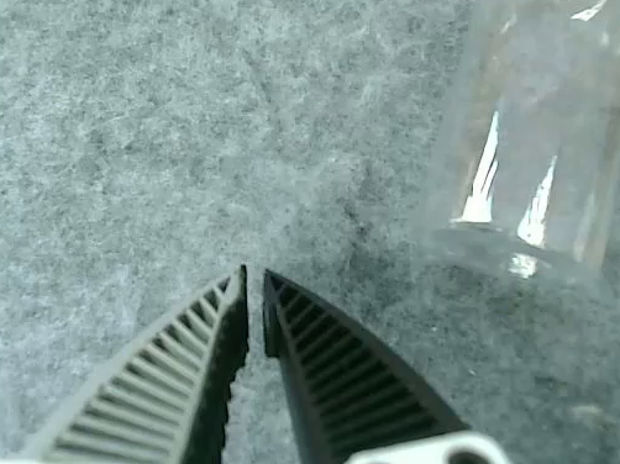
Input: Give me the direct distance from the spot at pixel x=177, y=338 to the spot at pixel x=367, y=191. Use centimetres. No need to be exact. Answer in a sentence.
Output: Measured in 3D, the distance from the spot at pixel x=177, y=338 to the spot at pixel x=367, y=191 is 6 centimetres.
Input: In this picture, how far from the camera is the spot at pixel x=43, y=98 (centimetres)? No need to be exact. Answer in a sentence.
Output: Along the camera's viewing axis, the spot at pixel x=43, y=98 is 16 centimetres out.
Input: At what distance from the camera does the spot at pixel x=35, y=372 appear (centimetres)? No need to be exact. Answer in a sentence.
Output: Relative to the camera, the spot at pixel x=35, y=372 sits at a depth of 14 centimetres.
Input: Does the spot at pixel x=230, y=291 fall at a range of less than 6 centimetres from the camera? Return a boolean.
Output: False
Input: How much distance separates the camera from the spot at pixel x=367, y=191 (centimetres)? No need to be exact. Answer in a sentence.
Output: The spot at pixel x=367, y=191 sits 15 centimetres from the camera.
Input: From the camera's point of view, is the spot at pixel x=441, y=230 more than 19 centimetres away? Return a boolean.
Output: False
